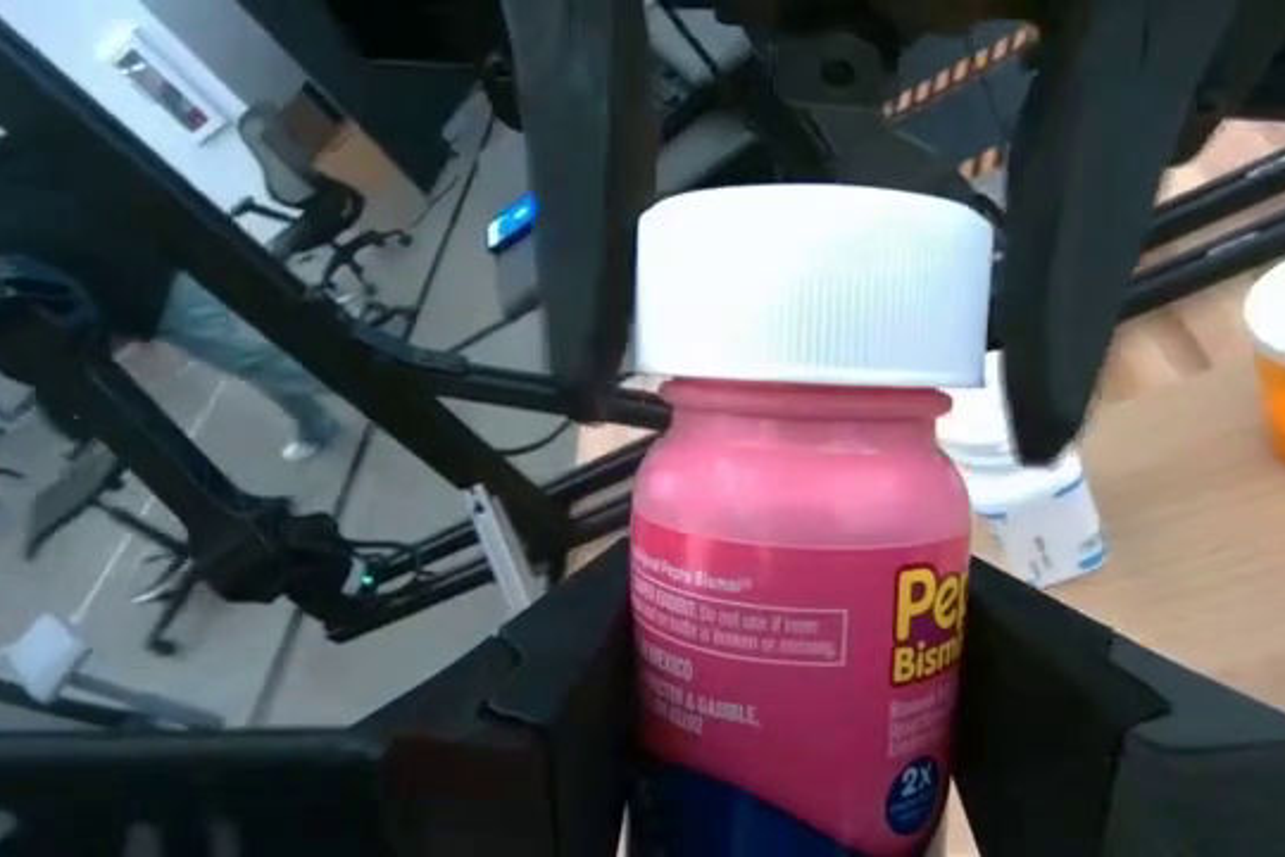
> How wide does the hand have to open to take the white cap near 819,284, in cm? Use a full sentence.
A gripper closing on the white cap near 819,284 needs an opening of about 1.9 cm.
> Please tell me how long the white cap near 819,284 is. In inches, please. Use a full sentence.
A ruler laid along the white cap near 819,284 would read about 1.5 in.
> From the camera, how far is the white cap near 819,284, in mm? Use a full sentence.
The white cap near 819,284 lies at roughly 72 mm from the camera.
